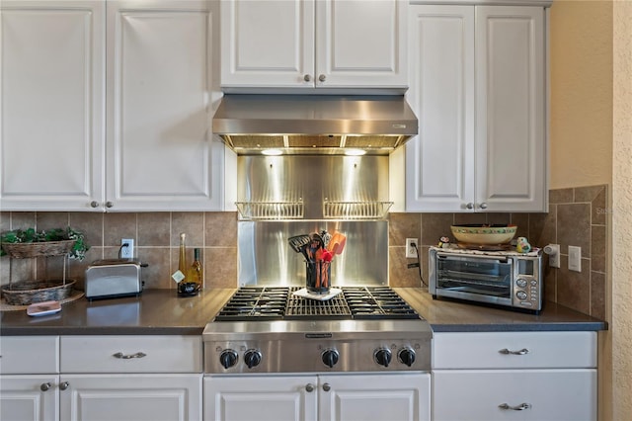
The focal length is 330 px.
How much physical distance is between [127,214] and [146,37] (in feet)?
3.14

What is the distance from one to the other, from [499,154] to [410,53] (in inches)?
26.0

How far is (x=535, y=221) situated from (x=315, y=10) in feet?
5.21

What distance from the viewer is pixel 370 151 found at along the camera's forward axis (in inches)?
74.4

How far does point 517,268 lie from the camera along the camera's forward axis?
4.86ft

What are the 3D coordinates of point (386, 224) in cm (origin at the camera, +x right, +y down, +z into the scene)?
(42, 8, 194)

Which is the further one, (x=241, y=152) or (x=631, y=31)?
(x=241, y=152)

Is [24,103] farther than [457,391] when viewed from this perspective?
Yes

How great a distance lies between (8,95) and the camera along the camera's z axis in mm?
1547

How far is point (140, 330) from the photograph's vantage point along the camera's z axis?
1.28 meters

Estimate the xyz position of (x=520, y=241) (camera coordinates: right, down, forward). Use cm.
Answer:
(95, 14, 152)

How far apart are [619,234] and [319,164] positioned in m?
1.39

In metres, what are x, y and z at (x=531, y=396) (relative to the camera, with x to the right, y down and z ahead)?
(0.86, 0.74, 1.32)

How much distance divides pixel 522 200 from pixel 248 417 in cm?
159

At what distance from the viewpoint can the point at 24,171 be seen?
61.2 inches

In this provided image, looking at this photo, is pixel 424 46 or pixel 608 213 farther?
pixel 424 46

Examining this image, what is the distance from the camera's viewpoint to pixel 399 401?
50.8 inches

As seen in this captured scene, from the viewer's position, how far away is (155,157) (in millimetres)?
1578

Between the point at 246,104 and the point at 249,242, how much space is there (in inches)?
31.2

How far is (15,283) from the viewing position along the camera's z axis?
171cm

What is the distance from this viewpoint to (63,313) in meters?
1.44
